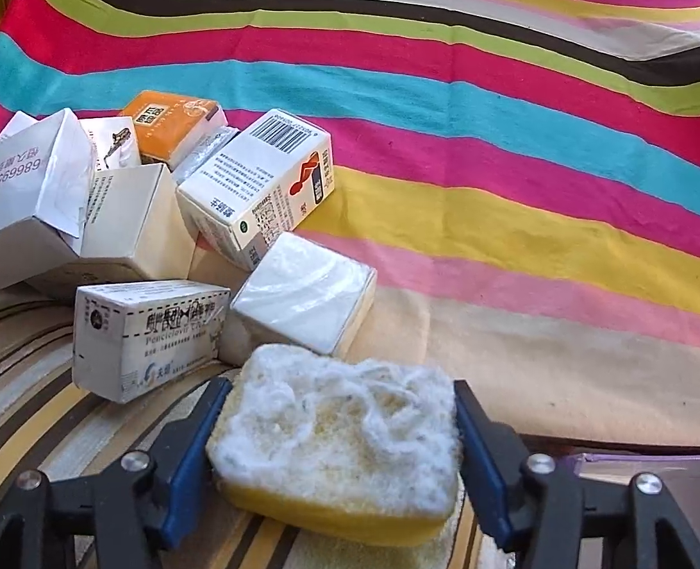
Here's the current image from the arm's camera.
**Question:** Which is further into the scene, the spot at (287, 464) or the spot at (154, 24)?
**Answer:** the spot at (154, 24)

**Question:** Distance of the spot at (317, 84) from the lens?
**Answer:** 10.0 in

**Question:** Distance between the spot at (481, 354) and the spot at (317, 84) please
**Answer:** 8.2 in

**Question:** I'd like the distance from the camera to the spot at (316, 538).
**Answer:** 3.6 in

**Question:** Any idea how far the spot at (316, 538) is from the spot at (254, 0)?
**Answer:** 18.3 in

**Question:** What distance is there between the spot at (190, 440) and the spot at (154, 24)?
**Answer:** 17.6 in

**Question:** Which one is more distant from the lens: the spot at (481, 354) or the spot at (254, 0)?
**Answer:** the spot at (254, 0)

